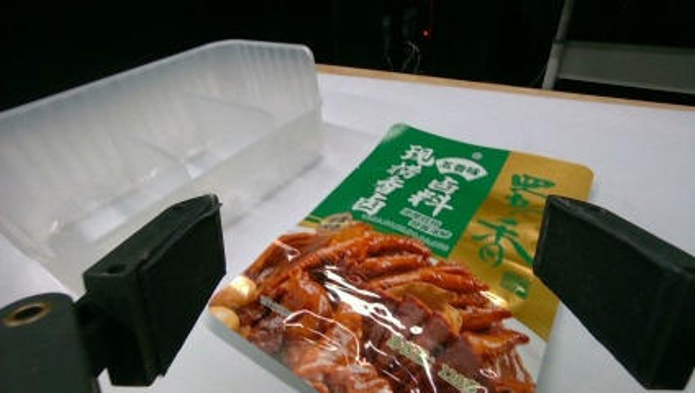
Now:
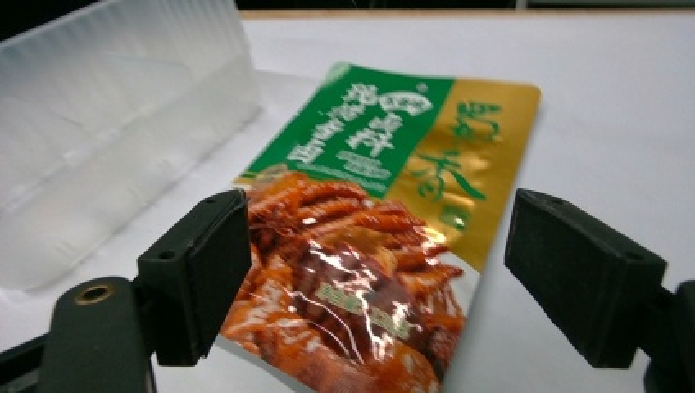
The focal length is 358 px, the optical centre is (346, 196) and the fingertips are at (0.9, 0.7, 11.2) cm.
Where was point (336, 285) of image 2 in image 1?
[406, 337]
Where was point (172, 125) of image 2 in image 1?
[248, 165]
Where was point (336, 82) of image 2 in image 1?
[395, 141]
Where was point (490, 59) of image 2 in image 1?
[540, 136]
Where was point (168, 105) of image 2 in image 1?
[248, 147]
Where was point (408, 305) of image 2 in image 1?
[475, 365]
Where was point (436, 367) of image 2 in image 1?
out of view
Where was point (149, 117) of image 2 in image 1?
[232, 156]
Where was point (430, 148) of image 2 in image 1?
[488, 214]
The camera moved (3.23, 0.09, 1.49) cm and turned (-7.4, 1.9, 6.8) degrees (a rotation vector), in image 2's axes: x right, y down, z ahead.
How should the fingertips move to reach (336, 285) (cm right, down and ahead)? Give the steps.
Match in image 1: (406, 337)
Lens distortion: small
Corrected for the turn = (406, 337) rotated by (7.4, -1.9, -6.8) degrees = (405, 278)
Parallax in x = 405 - 336 = 69 px
Pixels from centre = 405 - 346 = 59 px
Depth = (focal length * move right - pixels from centre * move ahead) / parallax = (358 * 3.23 - 59 * 1.49) / 69 = (1156.34 - 87.91) / 69 = 1068.43 / 69 = 15.5 cm
Right of the camera = (x - centre x) * depth / focal length = (336 - 346) * 15.5 / 358 = -0.4 cm
Down from the camera = (y - centre y) * depth / focal length = (285 - 196) * 15.5 / 358 = 3.9 cm
From the fingertips = (right, down, depth) - fingertips = (-0.4, 3.9, 15.5) - (0.9, 0.7, 11.2) = (-1.3, 3.2, 4.3) cm
If I closed now, would that point be between the fingertips? no
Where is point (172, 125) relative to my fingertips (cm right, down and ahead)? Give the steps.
Match in image 1: (248, 165)
Lens distortion: small
Corrected for the turn = (248, 165) rotated by (7.4, -1.9, -6.8) degrees = (227, 130)
Parallax in x = 227 - 172 = 55 px
Pixels from centre = 227 - 346 = -119 px
Depth = (focal length * move right - pixels from centre * move ahead) / parallax = (358 * 3.23 - (-119) * 1.49) / 55 = (1156.34 - (-177.31)) / 55 = 1333.65 / 55 = 24.2 cm
Right of the camera: about -11.9 cm
Down from the camera: about -4.9 cm
From the fingertips = (right, down, depth) - fingertips = (-11.9, -4.9, 24.2) - (0.9, 0.7, 11.2) = (-12.8, -5.6, 13.0) cm
If I closed now, would that point be between the fingertips? no
